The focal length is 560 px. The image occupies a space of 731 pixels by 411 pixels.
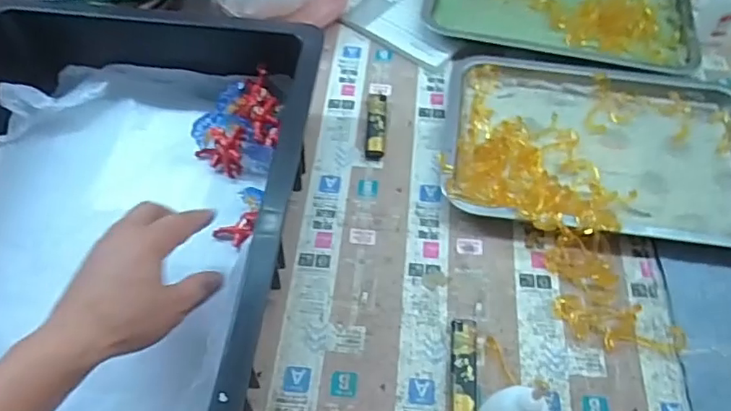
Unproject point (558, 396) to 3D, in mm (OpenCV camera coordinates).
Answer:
(148, 147, 418)

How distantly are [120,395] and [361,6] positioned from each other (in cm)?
49.6

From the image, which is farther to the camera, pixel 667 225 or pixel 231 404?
pixel 667 225

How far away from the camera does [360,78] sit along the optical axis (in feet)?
2.024

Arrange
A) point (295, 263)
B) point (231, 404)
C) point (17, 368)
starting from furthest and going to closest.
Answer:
point (295, 263)
point (231, 404)
point (17, 368)

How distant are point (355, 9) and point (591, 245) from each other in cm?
39.0

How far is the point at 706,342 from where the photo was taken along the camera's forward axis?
44.1 centimetres

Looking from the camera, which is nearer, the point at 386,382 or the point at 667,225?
the point at 386,382

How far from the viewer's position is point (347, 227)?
0.505m

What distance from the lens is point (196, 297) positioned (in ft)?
1.234

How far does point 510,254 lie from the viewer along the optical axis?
49.3cm

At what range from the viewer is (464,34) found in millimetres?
661

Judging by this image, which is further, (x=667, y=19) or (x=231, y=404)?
(x=667, y=19)

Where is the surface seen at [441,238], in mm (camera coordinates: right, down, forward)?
(69, 30, 500)

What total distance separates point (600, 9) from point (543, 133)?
0.645ft

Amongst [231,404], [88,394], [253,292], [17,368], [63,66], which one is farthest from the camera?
[63,66]

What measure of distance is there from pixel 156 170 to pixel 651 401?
1.544ft

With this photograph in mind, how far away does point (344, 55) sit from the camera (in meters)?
0.639

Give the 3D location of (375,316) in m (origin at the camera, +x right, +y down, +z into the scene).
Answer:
(0.009, 0.091, 0.455)

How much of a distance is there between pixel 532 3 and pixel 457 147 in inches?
10.42

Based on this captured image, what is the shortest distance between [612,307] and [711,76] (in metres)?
0.351

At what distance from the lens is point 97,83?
1.829ft

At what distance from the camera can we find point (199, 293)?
14.94 inches
